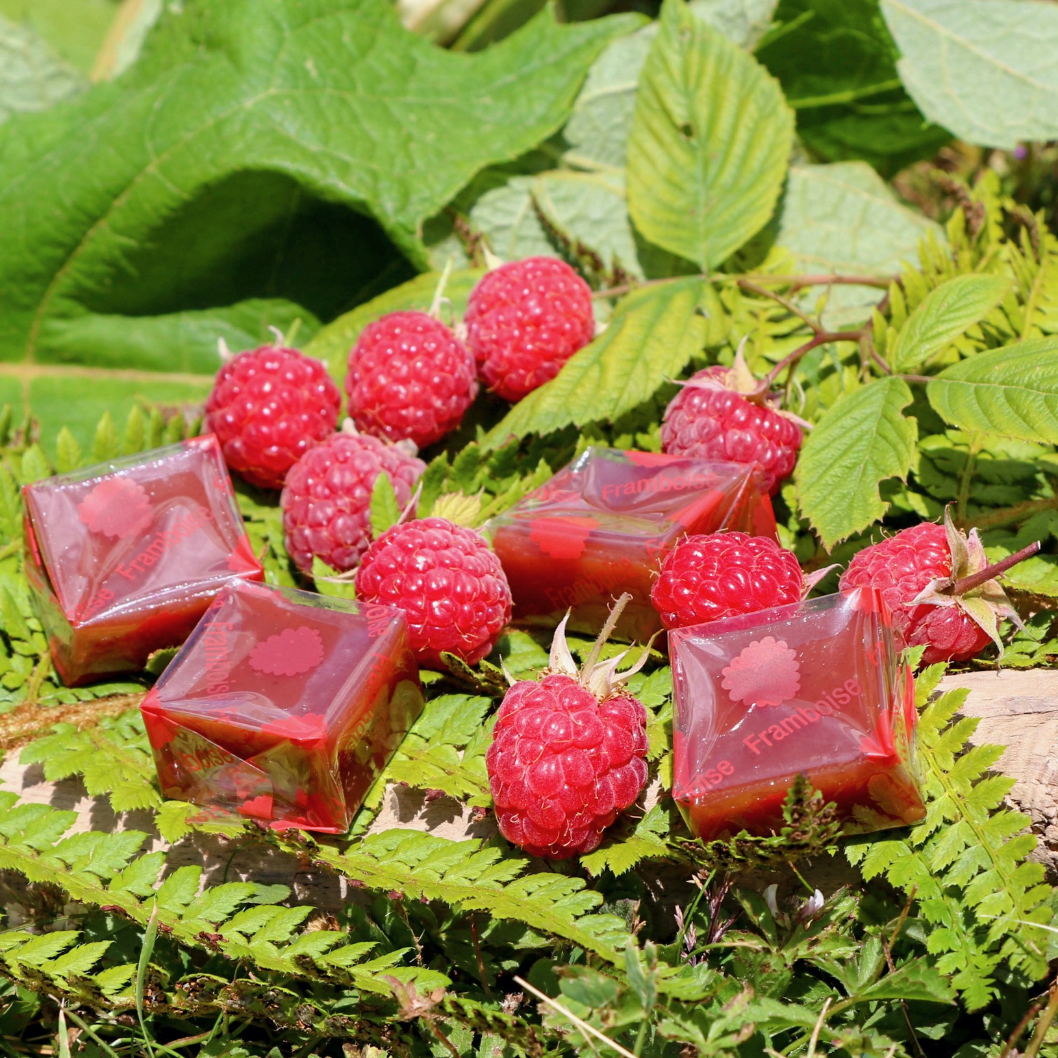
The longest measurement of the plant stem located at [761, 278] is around 4.8 centimetres.
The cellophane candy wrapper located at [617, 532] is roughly 2.5 centimetres across.
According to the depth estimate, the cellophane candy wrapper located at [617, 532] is 20.1 centimetres from the camera.
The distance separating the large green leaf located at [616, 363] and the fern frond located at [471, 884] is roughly 8.3 centimetres.
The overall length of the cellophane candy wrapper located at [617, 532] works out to 3.5 centimetres.
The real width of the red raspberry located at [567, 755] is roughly 1.8 centimetres.
